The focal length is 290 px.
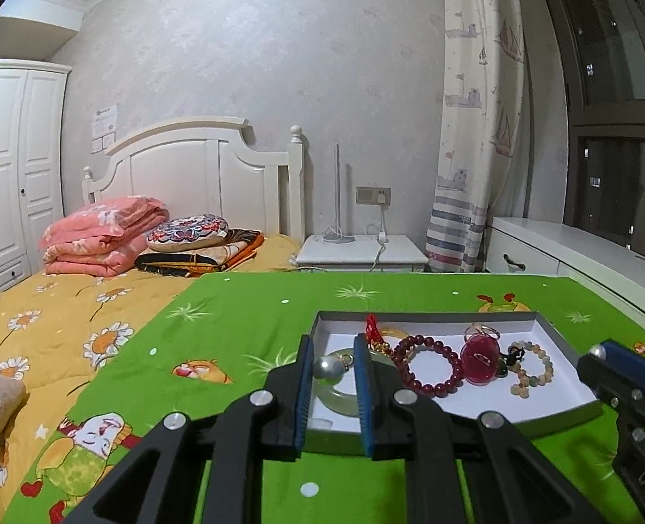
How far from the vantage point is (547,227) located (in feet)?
2.421

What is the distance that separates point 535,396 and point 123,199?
66.53 inches

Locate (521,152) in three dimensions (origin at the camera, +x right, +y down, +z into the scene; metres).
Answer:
(0.713, -0.409, 0.797)

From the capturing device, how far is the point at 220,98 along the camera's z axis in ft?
4.223

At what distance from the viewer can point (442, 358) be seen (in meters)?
0.272

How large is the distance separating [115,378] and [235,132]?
1.340 meters

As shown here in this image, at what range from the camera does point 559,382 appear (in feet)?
0.662

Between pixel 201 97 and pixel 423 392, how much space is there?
5.460 ft

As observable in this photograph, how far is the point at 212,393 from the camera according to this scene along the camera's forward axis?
234 mm

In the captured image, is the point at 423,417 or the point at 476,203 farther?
the point at 476,203

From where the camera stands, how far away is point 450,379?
0.762 feet

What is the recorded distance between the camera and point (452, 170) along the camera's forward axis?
1045 mm

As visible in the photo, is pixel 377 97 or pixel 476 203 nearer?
pixel 476 203

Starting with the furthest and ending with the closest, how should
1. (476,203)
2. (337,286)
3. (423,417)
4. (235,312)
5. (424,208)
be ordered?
(424,208), (476,203), (337,286), (235,312), (423,417)

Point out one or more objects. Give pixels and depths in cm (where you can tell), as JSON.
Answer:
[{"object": "red ornament", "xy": [479, 360], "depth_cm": 23.0}, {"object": "bangle", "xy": [335, 397]}, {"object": "green cloth", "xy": [252, 320], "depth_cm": 36.6}, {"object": "gold ring", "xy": [485, 329]}, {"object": "red beads", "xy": [427, 364], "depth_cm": 26.5}, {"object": "red knot", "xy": [372, 328], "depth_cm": 27.2}]

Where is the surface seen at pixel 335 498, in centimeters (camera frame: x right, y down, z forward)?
(0.7, 15.4, 14.0)

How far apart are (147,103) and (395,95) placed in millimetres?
1438

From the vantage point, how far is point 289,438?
0.066 m
